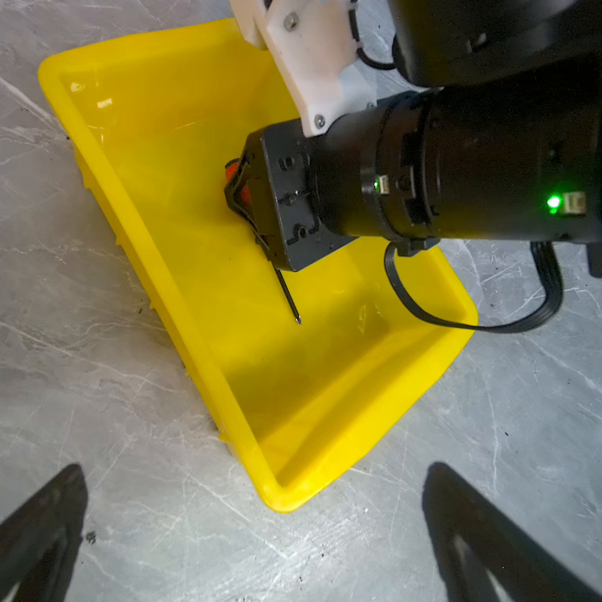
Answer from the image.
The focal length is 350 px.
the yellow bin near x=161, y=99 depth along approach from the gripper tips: 0.20 metres
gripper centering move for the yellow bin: 0.06 metres to the left and 0.09 metres up
